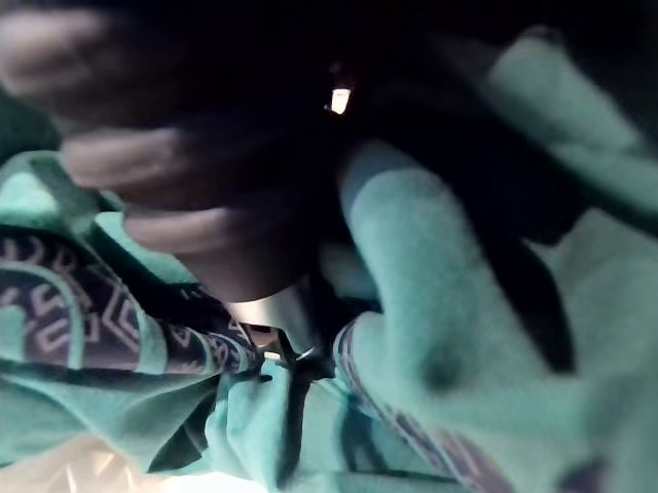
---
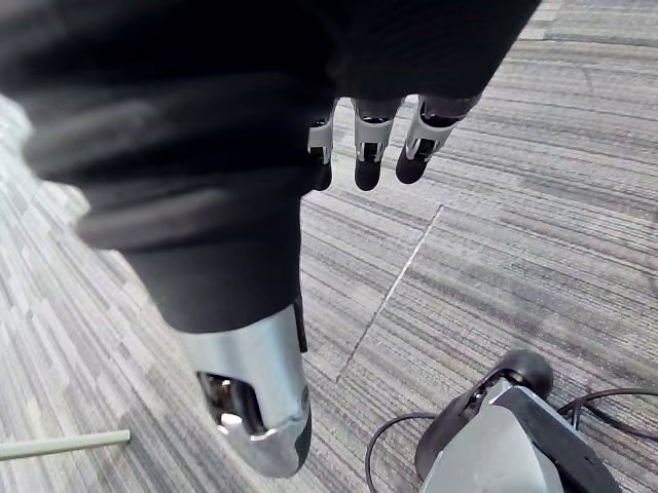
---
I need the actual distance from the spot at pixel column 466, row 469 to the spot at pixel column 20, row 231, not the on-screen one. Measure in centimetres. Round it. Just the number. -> 161
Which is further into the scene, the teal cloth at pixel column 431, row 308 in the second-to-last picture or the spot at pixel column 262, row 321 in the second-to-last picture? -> spot at pixel column 262, row 321 in the second-to-last picture
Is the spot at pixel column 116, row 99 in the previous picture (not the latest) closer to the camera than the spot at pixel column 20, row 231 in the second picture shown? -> yes
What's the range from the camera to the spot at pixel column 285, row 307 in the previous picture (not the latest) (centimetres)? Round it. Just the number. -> 7
